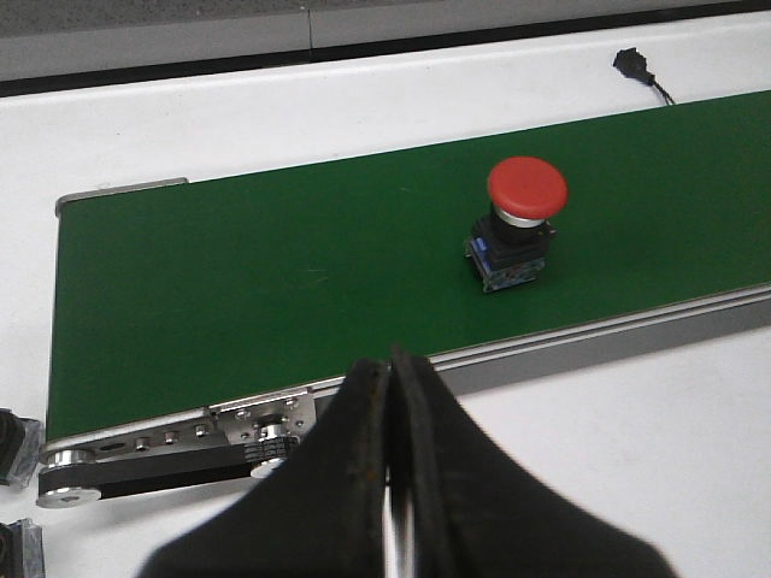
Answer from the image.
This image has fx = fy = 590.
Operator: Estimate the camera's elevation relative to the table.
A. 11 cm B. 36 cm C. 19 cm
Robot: B
